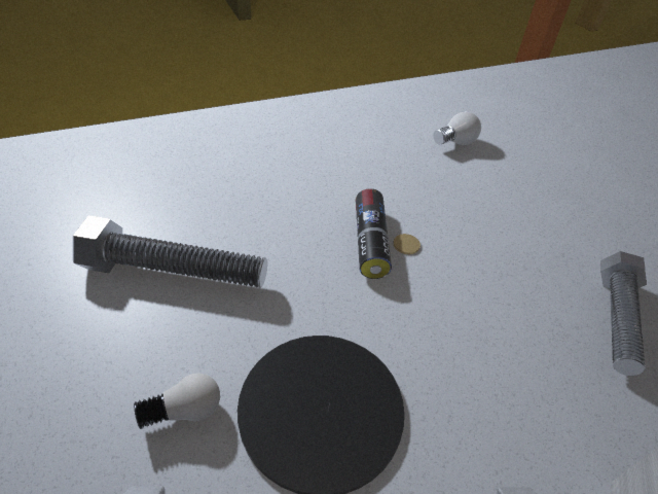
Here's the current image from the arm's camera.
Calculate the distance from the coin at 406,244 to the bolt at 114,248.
0.19 metres
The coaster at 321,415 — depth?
0.25 metres
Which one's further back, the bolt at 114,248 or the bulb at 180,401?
the bolt
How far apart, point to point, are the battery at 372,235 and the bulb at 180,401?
0.16 metres
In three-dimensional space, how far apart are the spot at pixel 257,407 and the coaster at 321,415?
0.03 metres
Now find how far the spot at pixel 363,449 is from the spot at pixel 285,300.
0.10 metres
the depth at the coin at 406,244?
0.35 metres
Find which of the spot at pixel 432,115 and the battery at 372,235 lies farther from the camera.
the spot at pixel 432,115
